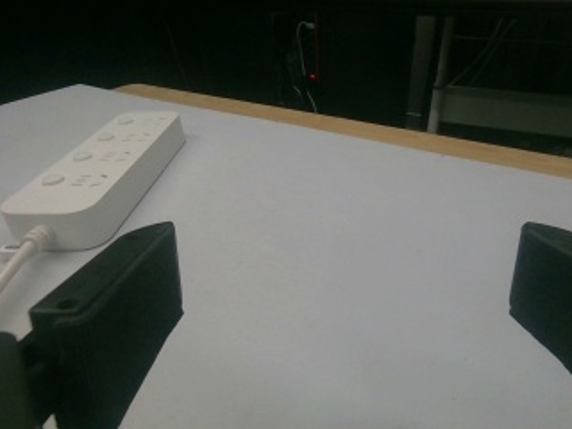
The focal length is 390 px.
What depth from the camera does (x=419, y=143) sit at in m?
0.44

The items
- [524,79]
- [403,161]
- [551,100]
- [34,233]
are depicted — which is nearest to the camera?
[34,233]

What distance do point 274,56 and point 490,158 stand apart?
142.1 cm

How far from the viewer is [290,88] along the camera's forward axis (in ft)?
6.14

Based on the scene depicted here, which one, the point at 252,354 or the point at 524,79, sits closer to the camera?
the point at 252,354

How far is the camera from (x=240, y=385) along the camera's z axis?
0.18 metres

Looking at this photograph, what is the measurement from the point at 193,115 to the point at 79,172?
22.7cm

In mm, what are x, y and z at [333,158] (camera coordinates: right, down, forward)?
(47, -56, 383)

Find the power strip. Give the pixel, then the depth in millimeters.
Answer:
(95,179), 296 millimeters

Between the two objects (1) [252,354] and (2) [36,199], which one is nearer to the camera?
(1) [252,354]

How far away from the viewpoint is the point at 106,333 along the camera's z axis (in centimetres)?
6.3

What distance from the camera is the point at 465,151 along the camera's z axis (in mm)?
417

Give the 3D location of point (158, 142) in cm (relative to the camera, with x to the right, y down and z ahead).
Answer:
(-11.8, -6.7, 36.5)

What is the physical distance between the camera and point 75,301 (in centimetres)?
6.2

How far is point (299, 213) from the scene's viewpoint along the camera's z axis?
300 mm

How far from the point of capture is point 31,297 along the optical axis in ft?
0.77

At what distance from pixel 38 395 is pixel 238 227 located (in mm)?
232

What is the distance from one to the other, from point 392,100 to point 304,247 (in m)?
1.74
